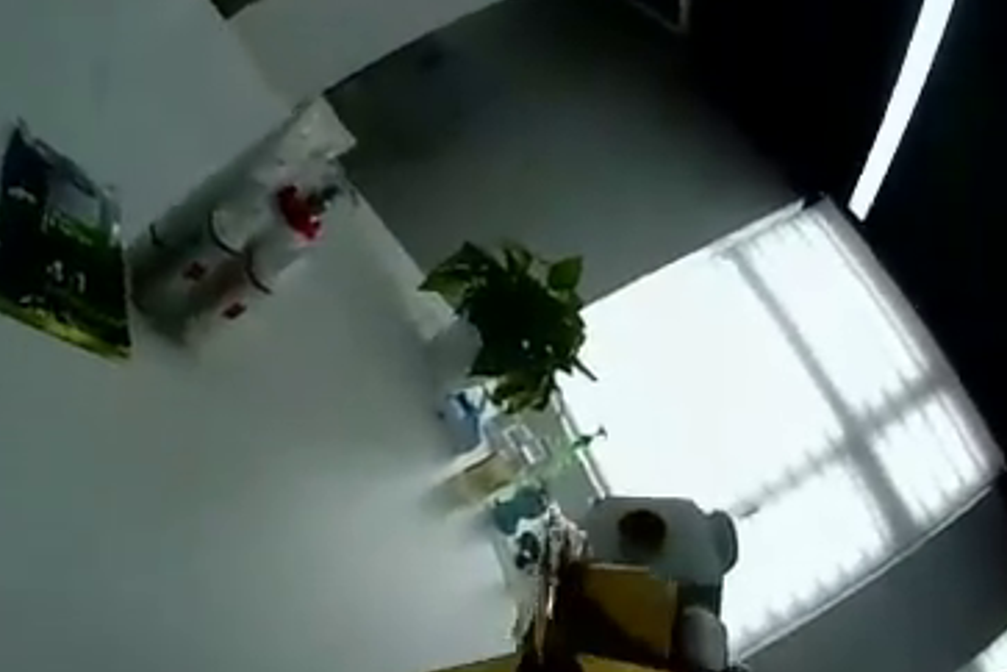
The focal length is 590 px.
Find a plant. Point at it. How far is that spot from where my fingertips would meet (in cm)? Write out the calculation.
Where the fingertips would meet: at (530, 615), depth: about 12.4 cm
Plant: at (520, 298), depth: about 117.9 cm
Ahead = object depth - fingertip depth = 117.9 - 12.4 = 105.5 cm
Right of the fingertips: about -4.3 cm
Down from the fingertips: about -23.3 cm
Straight-line distance = sqrt(ahead^2 + right^2 + down^2) = sqrt(105.5^2 + (-4.3)^2 + (-23.3)^2) = 108.1 cm
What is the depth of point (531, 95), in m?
3.090
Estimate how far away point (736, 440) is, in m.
2.481
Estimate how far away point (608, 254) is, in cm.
278.4
